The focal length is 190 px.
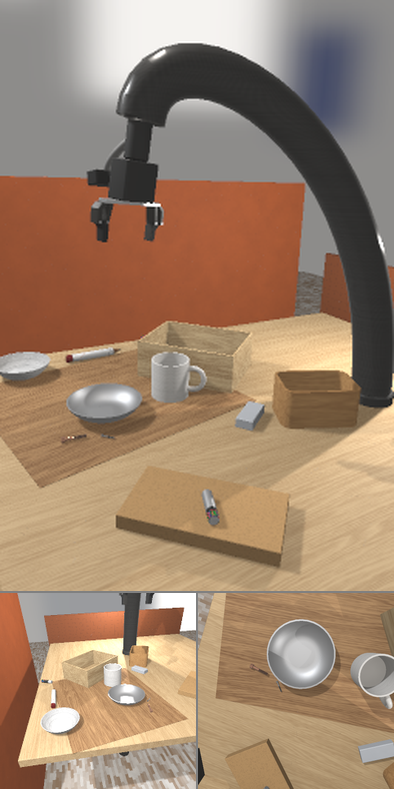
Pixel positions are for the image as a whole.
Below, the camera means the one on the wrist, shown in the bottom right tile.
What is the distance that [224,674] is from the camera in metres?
0.43

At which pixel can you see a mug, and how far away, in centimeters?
[377, 675], 39.4 centimeters

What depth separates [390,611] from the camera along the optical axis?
0.32 m

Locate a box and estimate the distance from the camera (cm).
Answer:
(261, 774), 45.4 cm

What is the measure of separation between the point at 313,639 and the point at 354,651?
0.09 meters

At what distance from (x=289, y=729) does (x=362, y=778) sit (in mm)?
208

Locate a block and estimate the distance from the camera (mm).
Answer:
(377, 751), 416 mm

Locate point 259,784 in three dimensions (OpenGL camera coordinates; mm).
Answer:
(-85, -218, -461)

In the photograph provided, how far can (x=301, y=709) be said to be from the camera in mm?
431

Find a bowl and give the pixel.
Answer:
(301,654)

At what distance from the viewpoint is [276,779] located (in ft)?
1.49

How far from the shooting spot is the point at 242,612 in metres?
0.40

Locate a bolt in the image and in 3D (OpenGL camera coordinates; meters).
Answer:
(278, 685), at (-0.038, 0.012, -0.420)

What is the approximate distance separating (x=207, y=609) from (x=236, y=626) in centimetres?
110.3

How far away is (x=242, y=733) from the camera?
1.506 ft

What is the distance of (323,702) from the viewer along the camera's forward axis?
0.42m

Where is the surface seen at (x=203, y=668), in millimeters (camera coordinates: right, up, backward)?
(-206, 51, -433)

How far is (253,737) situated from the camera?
459 mm
